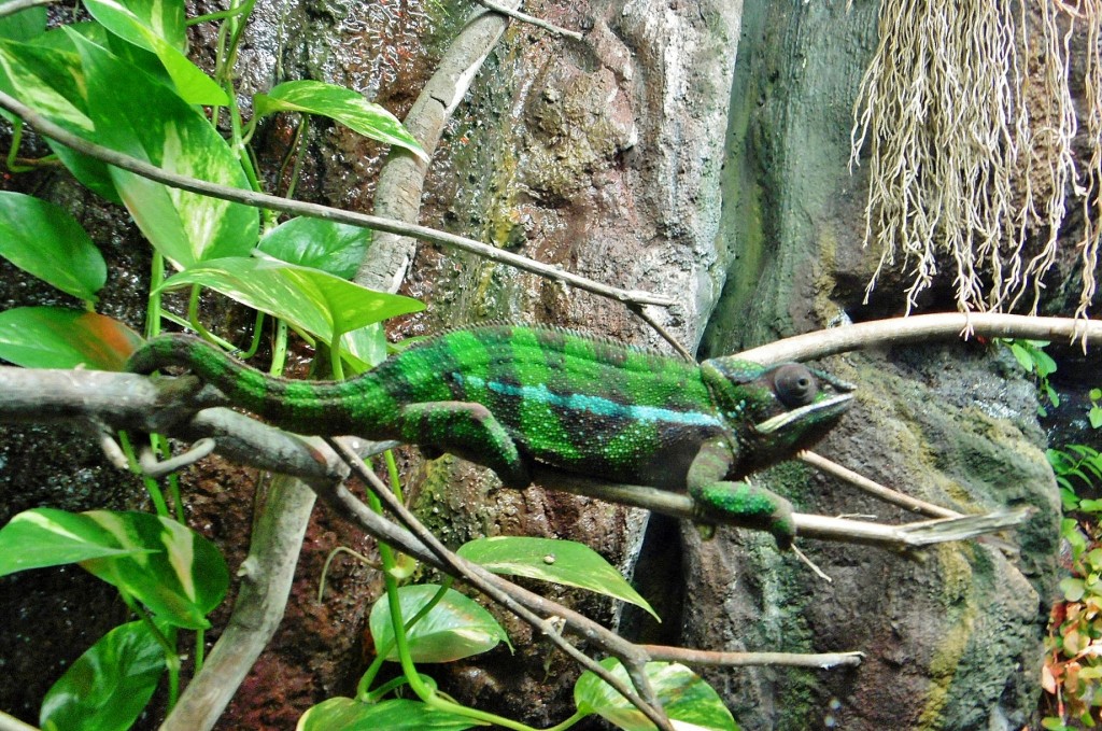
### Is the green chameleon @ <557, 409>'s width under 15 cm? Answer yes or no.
yes

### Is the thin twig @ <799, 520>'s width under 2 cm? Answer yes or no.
yes

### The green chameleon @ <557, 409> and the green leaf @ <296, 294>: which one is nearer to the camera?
the green leaf

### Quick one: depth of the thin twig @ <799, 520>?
47.0 cm

